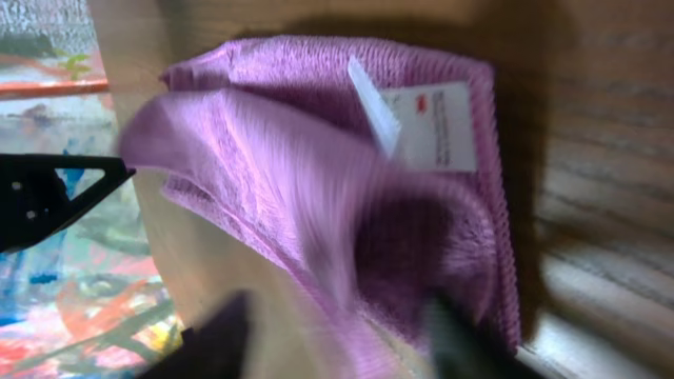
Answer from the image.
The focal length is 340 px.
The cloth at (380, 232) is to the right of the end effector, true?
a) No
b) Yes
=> b
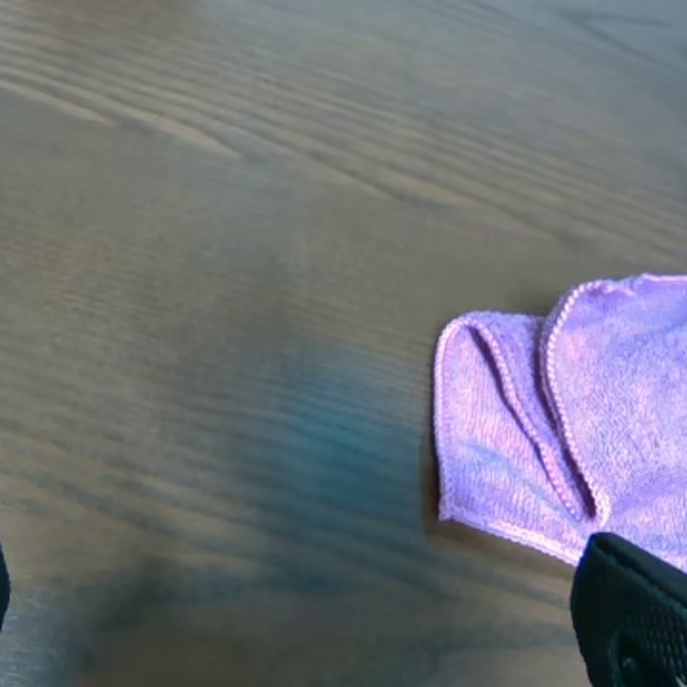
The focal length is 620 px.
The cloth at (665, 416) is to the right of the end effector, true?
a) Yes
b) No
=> a
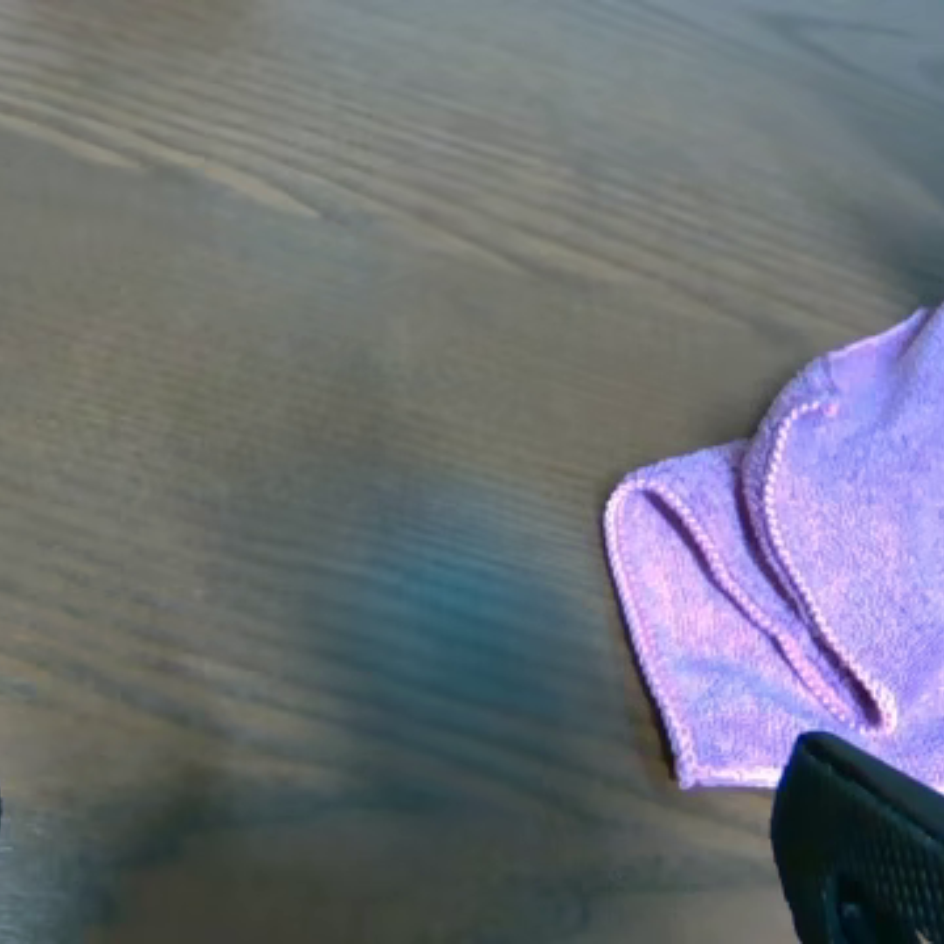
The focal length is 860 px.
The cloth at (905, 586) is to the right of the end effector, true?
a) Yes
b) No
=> a
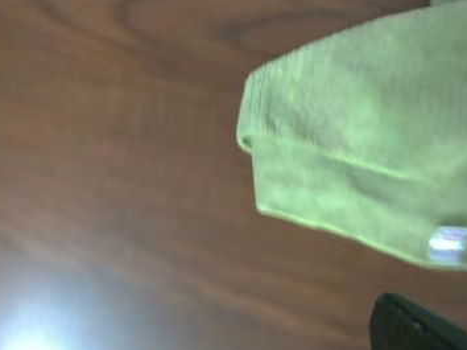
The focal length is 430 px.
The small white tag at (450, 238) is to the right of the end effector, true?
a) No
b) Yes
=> b
